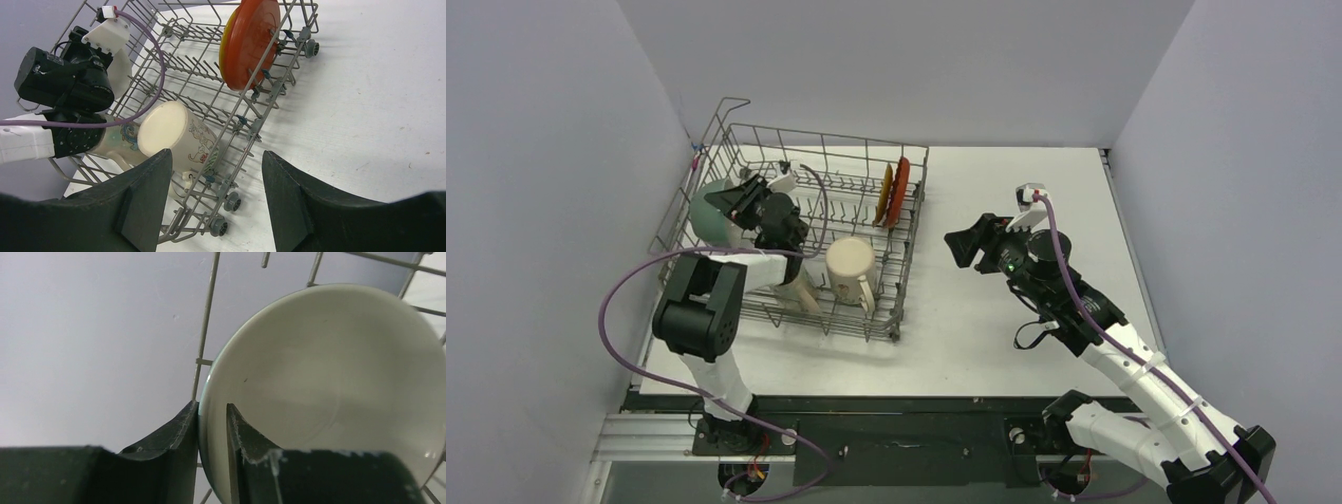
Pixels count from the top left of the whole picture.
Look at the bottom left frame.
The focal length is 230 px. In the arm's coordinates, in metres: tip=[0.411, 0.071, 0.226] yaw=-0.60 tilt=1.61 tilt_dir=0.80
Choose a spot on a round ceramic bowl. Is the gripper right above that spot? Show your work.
Round ceramic bowl: pixel (326, 383)
Where the gripper would land: (393, 438)
Error right in the picture ≈ 0.014 m, ignoring height (the point only appears left of the landing spot because of the viewpoint)
Error up in the picture ≈ 0.033 m
Picture right, in the arm's axes = (cos(yaw), sin(yaw)) = (cos(-0.60), sin(-0.60)) = (0.825, -0.565)
Picture up, in the arm's axes = (-sin(yaw), cos(yaw)) = (0.565, 0.825)
Move = error right * picture right + error up * picture up = 0.014 * (0.825, -0.565) + 0.033 * (0.565, 0.825) = (0.030, 0.019) m
Target = tip + move = (0.411, 0.071) + (0.030, 0.019) = (0.441, 0.090) m
Length of the move = sqrt(0.030^2 + 0.019^2) = 0.036 m
Lined up (within 0.02 m)? 0.036 >= 0.02, so no
